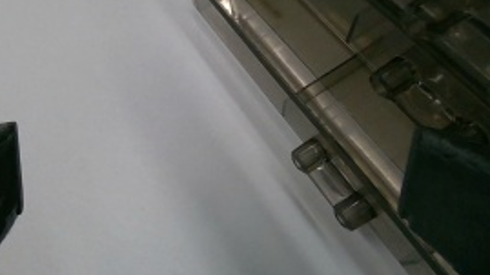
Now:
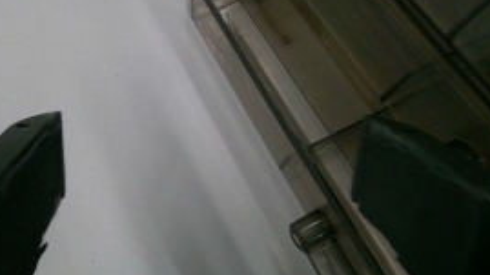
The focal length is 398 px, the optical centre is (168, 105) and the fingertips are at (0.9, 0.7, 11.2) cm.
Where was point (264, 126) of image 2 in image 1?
[264, 83]
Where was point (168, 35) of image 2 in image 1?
[180, 25]
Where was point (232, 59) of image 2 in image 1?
[232, 35]
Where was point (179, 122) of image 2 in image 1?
[196, 93]
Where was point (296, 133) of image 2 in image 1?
[288, 82]
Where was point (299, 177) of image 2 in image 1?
[296, 116]
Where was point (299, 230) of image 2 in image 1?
[298, 155]
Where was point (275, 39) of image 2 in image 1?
[269, 15]
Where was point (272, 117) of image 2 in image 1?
[269, 74]
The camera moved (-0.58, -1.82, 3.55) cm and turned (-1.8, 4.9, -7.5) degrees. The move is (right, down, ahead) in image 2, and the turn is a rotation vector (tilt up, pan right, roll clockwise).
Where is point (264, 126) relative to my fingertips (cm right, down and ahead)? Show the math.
Same point in image 1: (264, 83)
Lens distortion: small
Corrected for the turn = (264, 83) rotated by (1.8, -4.9, 7.5) degrees = (232, 81)
Parallax in y = 81 - 126 = -45 px
Pixels from centre = 81 - 105 = -24 px
Depth = (focal length * move down - pixels from centre * move ahead) / parallax = (398 * (-1.82) - (-24) * 3.55) / (-45) = (-724.36 - (-85.2)) / (-45) = -639.16 / (-45) = 14.2 cm
Right of the camera = (x - centre x) * depth / focal length = (264 - 168) * 14.2 / 398 = 3.4 cm
Down from the camera = (y - centre y) * depth / focal length = (126 - 105) * 14.2 / 398 = 0.7 cm
Offset = (right, down, depth) - fingertips = (3.4, 0.7, 14.2) - (0.9, 0.7, 11.2) = (2.5, 0.0, 3.0) cm
Between the fingers? no
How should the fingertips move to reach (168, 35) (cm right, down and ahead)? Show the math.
Same point in image 1: (180, 25)
Lens distortion: small
Corrected for the turn = (180, 25) rotated by (1.8, -4.9, 7.5) degrees = (157, 12)
Parallax in y = 12 - 35 = -23 px
Pixels from centre = 12 - 105 = -93 px
Depth = (focal length * move down - pixels from centre * move ahead) / parallax = (398 * (-1.82) - (-93) * 3.55) / (-23) = (-724.36 - (-330.15)) / (-23) = -394.21 / (-23) = 17.1 cm
Right of the camera = (x - centre x) * depth / focal length = (168 - 168) * 17.1 / 398 = 0.0 cm
Down from the camera = (y - centre y) * depth / focal length = (35 - 105) * 17.1 / 398 = -3.0 cm
Offset = (right, down, depth) - fingertips = (0.0, -3.0, 17.1) - (0.9, 0.7, 11.2) = (-0.9, -3.7, 5.9) cm
Between the fingers? no
